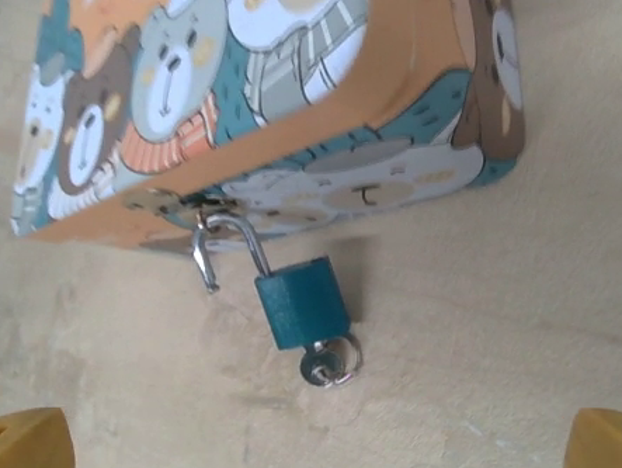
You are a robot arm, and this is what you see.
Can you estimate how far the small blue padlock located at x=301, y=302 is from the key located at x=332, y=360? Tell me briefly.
About 2.4 centimetres apart.
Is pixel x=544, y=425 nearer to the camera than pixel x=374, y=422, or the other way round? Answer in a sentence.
Pixel x=544, y=425 is closer.
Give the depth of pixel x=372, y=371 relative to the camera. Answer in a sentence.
It's 17.0 centimetres away.
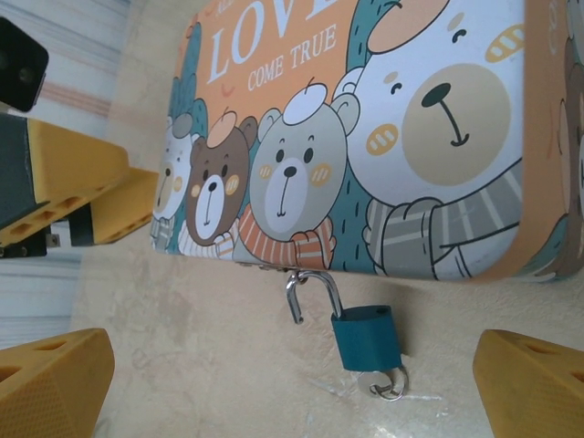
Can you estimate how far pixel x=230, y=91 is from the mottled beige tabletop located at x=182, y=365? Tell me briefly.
About 23.5 centimetres apart.
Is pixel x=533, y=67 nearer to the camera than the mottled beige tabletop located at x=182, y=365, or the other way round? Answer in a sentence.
Pixel x=533, y=67 is closer.
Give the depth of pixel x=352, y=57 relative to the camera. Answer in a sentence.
It's 9.8 centimetres away.
